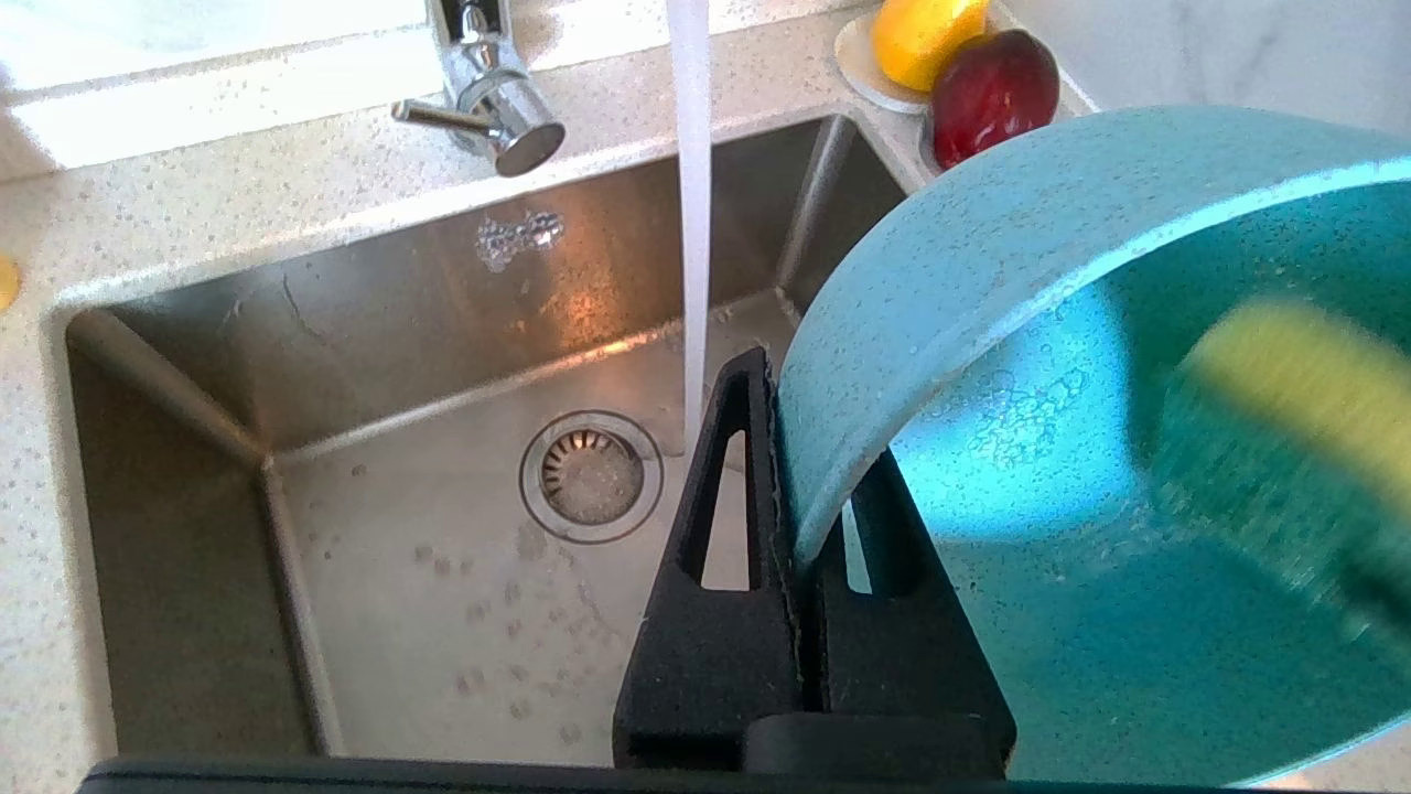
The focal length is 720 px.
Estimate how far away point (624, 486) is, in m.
0.589
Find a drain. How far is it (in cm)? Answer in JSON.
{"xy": [590, 467], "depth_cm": 59.4}
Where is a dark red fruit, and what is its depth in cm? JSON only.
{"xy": [997, 84], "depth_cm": 45.1}
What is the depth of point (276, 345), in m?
0.466
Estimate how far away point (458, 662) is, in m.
0.514
